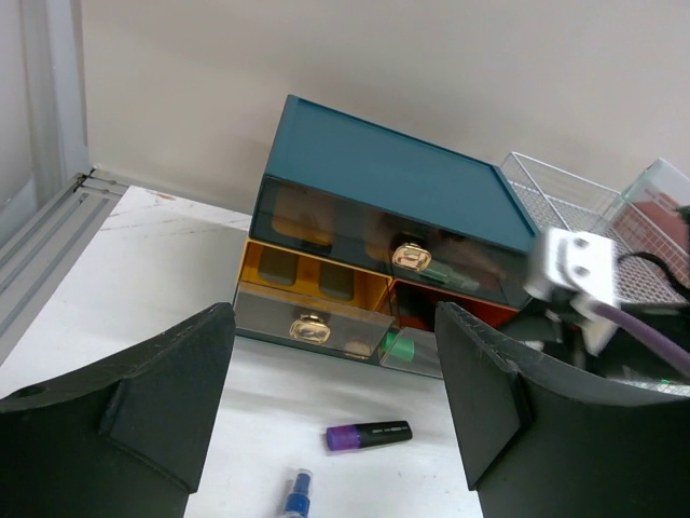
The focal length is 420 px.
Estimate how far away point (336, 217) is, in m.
0.41
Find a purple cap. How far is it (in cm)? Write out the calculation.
Position in the image: (341, 437)
Opposite edges: (326, 440), (360, 435)
Size in pixels = sqrt((360 - 326)**2 + (440 - 435)**2) = 34 px
Physical size ~ 3.7 cm
Distance from the camera = focal length * physical size / size in pixels = 420 * 3.7 / 34 = 45.7 cm
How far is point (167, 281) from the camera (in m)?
0.56
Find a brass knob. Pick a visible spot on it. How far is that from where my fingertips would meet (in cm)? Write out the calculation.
Where the fingertips would meet: pixel (331, 311), depth ~ 14.9 cm
Brass knob: pixel (309, 328), depth ~ 41.2 cm
Forward = object depth - fingertip depth = 41.2 - 14.9 = 26.3 cm
Right of the fingertips ~ -3.1 cm
Down from the fingertips ~ 4.6 cm
Straight-line distance = sqrt(forward**2 + right**2 + down**2) = sqrt(26.3**2 + (-3.1)**2 + 4.6**2) = 26.9 cm
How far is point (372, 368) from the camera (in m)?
0.56
